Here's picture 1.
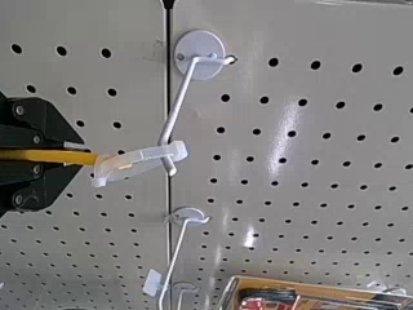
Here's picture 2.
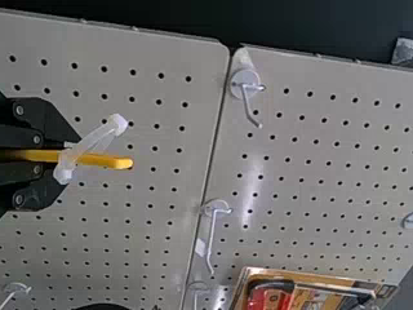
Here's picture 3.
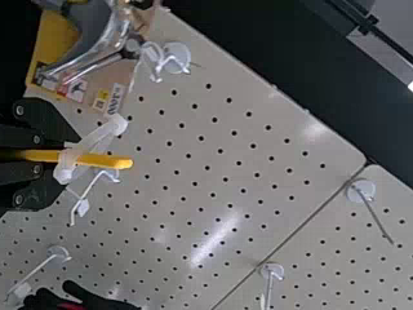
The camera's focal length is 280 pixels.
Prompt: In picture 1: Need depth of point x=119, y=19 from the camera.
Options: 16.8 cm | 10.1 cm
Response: 16.8 cm

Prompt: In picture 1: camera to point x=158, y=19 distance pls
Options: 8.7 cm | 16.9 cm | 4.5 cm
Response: 16.9 cm

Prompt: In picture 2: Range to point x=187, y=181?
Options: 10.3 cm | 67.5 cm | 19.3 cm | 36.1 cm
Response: 36.1 cm

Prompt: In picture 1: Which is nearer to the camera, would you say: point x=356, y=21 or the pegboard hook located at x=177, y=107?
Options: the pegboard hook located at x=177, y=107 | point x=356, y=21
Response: the pegboard hook located at x=177, y=107

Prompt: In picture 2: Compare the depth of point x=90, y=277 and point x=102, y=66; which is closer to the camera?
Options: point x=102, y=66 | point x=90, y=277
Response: point x=102, y=66

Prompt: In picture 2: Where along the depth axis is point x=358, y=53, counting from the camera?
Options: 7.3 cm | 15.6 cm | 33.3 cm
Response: 33.3 cm

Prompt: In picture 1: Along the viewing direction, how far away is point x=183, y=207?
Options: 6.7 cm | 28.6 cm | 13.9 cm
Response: 28.6 cm

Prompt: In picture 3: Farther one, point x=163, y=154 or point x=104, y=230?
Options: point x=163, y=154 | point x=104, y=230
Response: point x=104, y=230

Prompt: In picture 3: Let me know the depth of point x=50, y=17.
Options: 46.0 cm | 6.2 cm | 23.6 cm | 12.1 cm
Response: 23.6 cm

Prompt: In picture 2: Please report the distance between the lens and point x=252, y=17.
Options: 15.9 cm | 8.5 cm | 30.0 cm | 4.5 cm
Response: 30.0 cm

